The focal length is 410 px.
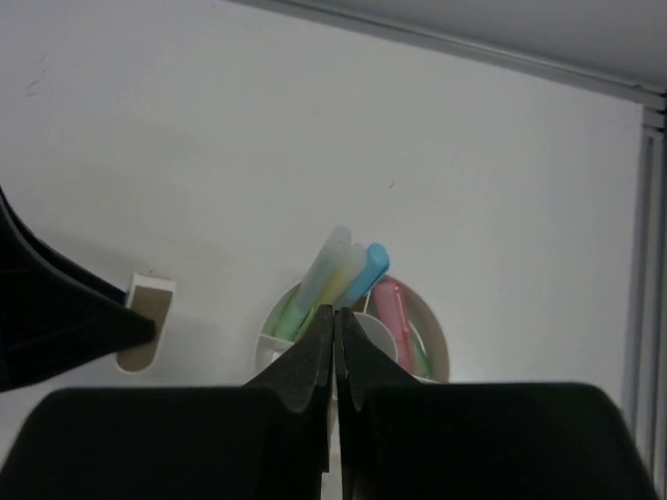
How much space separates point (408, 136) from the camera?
49.0 centimetres

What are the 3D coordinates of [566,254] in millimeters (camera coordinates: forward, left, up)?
(437, -242, 0)

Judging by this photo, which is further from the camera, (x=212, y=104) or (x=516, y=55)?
(x=516, y=55)

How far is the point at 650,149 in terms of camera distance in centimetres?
50.2

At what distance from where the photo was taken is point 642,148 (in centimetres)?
49.4

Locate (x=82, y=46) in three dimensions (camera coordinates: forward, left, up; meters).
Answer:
(0.542, 0.346, 0.280)

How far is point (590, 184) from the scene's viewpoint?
0.468m

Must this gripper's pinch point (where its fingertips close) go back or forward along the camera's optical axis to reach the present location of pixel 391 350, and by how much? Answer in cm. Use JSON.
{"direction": "forward", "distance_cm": 13.7}

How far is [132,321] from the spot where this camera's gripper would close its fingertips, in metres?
0.167

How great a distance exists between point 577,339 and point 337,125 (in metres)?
0.352

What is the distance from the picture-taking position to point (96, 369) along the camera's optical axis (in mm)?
390

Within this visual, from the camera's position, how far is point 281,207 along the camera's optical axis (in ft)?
1.490

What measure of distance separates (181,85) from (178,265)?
0.803ft

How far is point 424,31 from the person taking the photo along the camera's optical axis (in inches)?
22.61

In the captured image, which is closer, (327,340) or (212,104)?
(327,340)

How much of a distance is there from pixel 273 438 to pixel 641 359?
493 mm

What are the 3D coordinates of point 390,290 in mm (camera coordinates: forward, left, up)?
(324, -39, -28)

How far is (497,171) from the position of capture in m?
0.473

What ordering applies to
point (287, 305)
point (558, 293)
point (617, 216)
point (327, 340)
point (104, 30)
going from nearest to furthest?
point (327, 340) < point (287, 305) < point (558, 293) < point (617, 216) < point (104, 30)

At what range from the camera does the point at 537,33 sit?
549 millimetres

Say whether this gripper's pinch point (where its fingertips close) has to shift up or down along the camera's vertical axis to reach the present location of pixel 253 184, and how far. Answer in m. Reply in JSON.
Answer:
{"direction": "up", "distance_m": 0.101}

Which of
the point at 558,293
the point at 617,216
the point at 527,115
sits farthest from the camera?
the point at 527,115

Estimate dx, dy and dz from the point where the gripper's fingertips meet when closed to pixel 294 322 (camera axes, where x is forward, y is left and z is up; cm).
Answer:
(17.3, 3.4, -3.1)

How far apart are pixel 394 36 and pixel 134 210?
1.345 ft

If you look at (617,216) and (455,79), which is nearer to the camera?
(617,216)

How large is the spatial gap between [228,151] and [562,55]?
473mm

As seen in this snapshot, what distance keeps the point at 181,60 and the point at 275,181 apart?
0.228m
